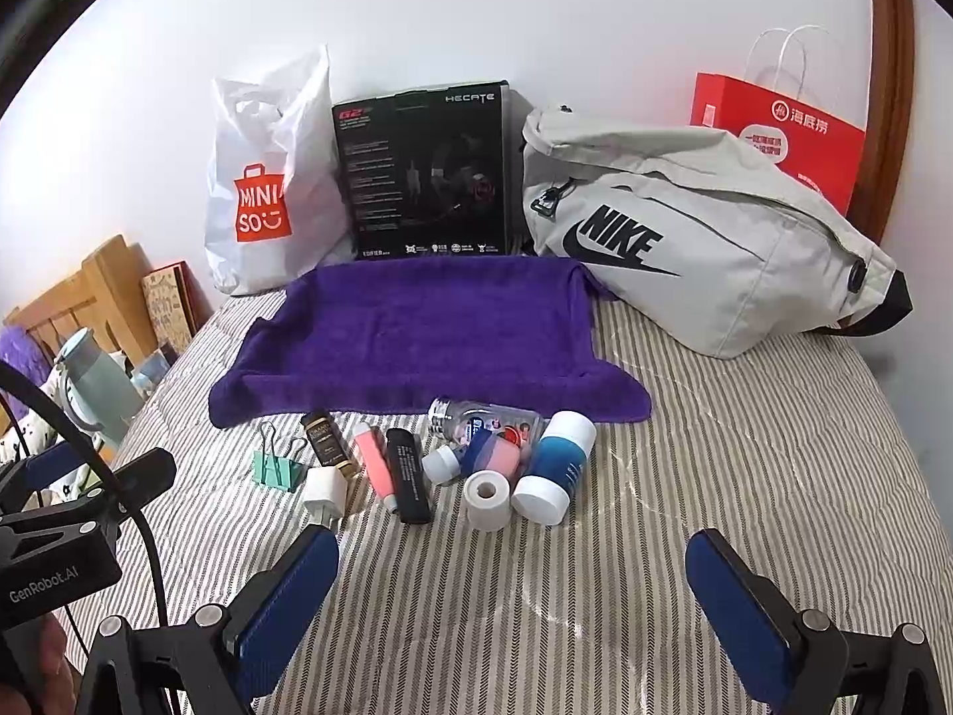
From where the camera sits, is the purple towel at column 388, row 336 closer or farther than the tape roll at column 488, row 492?
Answer:
farther
On screen, must the green binder clip at column 273, row 471 move down or up to reach the purple towel at column 388, row 336?
Answer:
up
For a robot that picked up the tape roll at column 488, row 492, which way would it carry it to reach the green binder clip at column 273, row 471, left or right in the frame?
Answer:
left
